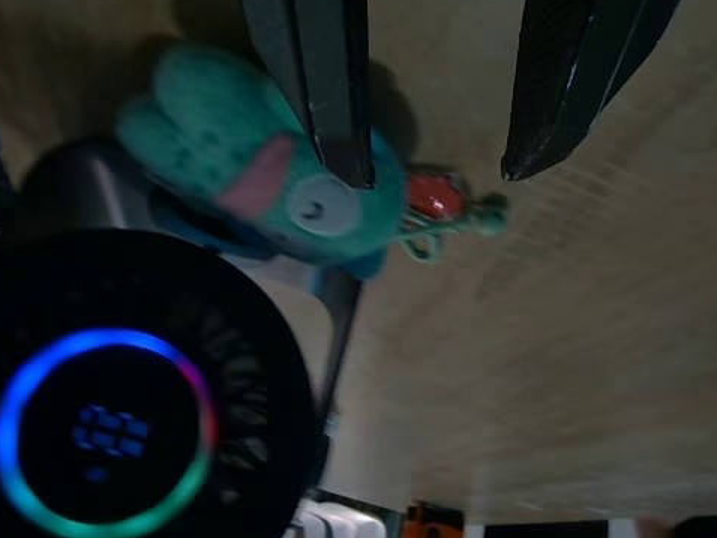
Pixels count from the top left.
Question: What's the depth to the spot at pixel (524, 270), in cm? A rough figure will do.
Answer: 36 centimetres

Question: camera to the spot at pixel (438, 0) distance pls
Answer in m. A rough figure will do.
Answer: 0.22 metres

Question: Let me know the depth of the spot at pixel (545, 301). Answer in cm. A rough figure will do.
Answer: 39 centimetres

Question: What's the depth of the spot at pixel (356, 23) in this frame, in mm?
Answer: 72 millimetres

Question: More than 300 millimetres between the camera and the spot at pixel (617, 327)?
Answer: yes

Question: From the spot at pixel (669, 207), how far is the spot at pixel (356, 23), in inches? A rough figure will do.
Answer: 10 inches

